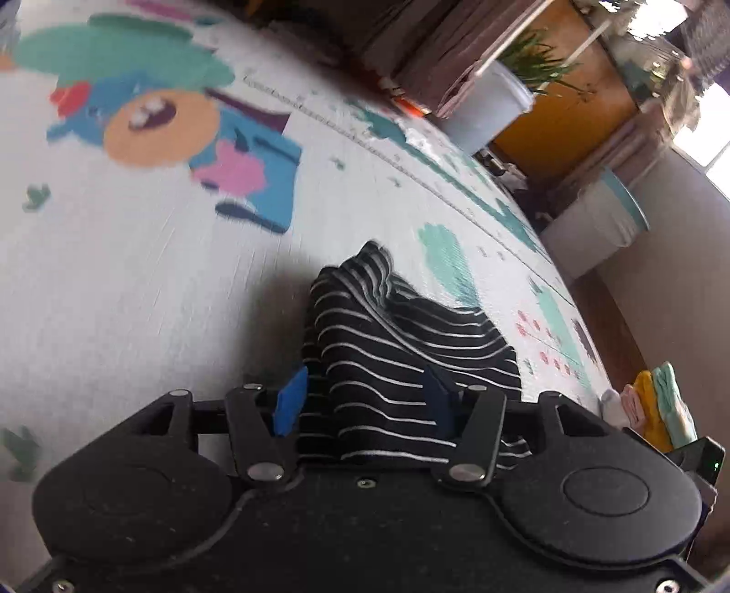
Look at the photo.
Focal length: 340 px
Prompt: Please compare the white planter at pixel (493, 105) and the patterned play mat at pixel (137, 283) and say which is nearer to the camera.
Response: patterned play mat

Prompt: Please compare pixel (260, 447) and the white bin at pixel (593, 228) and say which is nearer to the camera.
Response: pixel (260, 447)

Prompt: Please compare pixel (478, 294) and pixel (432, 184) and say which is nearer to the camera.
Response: pixel (478, 294)

